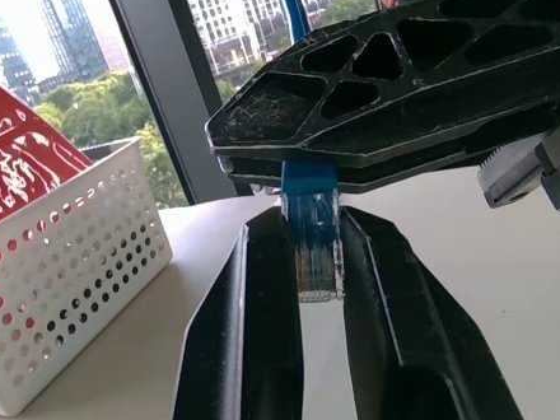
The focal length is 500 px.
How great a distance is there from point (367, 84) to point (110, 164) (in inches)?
16.11

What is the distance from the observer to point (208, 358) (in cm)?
6.3

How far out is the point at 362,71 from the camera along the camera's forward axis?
9.7cm

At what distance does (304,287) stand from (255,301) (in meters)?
0.025

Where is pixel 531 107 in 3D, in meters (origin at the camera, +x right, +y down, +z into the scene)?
(0.047, -0.019, 0.093)

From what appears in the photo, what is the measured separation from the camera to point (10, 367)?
14.20 inches

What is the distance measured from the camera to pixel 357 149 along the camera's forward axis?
0.093 metres

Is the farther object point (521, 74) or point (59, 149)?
point (59, 149)

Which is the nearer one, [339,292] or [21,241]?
[339,292]

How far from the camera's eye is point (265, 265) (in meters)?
0.076

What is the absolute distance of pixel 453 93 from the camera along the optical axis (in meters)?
0.091

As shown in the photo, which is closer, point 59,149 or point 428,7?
point 428,7

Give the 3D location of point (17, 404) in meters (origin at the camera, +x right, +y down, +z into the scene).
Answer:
(-0.191, 0.141, 0.361)

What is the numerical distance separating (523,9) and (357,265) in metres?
0.061

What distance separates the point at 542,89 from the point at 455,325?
0.171 feet

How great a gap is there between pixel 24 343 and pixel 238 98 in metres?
0.348

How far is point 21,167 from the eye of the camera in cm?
46.0

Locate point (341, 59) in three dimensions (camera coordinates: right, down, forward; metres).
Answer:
(0.012, -0.030, 0.100)

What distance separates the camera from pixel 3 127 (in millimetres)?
481

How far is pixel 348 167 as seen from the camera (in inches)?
3.80
